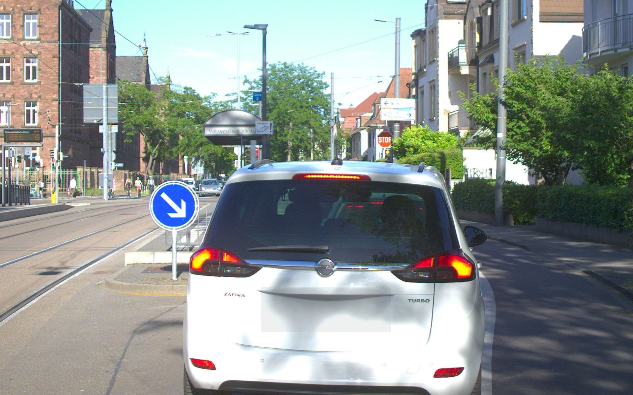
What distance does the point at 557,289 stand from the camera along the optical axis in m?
16.2

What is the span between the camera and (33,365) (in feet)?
30.2

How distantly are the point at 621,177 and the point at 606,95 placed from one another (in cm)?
221

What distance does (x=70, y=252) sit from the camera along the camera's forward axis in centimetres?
2276

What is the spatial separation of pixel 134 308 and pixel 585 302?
18.9 feet

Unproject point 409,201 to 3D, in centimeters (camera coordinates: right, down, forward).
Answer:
(54, 5, 643)

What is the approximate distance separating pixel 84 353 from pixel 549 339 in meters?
4.53

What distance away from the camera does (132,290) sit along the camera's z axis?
1462 cm

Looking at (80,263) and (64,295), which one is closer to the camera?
(64,295)

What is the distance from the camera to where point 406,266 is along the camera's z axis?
6.18 meters

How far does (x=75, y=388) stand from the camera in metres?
8.11

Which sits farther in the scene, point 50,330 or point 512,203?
point 512,203

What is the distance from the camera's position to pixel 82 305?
44.1 ft

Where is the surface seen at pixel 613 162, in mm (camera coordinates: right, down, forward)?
(7607, -783, 28737)

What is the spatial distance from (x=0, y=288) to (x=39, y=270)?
114 inches

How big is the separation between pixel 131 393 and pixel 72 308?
5.19 meters

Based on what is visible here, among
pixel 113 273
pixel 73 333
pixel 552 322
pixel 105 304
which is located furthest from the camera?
pixel 113 273

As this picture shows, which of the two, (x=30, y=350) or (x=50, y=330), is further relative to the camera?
(x=50, y=330)

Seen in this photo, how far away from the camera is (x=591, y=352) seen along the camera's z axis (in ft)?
34.3

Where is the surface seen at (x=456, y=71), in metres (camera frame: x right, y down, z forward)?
(8.38, -7.20, 66.78)

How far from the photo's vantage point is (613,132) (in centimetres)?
2800

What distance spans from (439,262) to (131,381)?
3.14 m

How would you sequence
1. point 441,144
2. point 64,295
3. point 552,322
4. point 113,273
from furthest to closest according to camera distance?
point 441,144
point 113,273
point 64,295
point 552,322
